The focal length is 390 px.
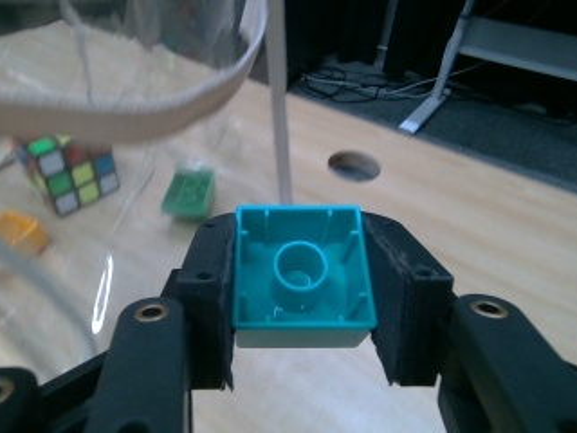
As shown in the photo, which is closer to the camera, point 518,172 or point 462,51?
point 518,172

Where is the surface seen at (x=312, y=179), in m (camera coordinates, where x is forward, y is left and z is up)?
(0.358, -0.021, 0.033)

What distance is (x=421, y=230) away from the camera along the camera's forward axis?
32.3cm

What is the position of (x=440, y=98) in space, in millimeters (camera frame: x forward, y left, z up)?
(1822, -688, 537)

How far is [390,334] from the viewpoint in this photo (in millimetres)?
79

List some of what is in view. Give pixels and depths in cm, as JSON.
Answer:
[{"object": "colour cube", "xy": [67, 170], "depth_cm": 28.0}, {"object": "teal brick", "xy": [302, 275], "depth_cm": 10.1}]

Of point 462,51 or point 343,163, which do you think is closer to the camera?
point 343,163

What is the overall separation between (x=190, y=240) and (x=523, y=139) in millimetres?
1796

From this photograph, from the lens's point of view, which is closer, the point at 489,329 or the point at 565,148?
the point at 489,329

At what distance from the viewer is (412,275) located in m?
0.07

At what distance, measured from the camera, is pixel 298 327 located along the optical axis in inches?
3.34

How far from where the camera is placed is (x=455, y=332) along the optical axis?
0.224ft

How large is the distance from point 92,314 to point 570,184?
1716mm

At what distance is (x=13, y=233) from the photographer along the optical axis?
25.7 cm

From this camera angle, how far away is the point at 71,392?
60 mm

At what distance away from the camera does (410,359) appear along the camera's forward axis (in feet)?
0.25

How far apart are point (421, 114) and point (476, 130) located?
246 mm

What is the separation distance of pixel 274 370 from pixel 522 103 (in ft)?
6.91
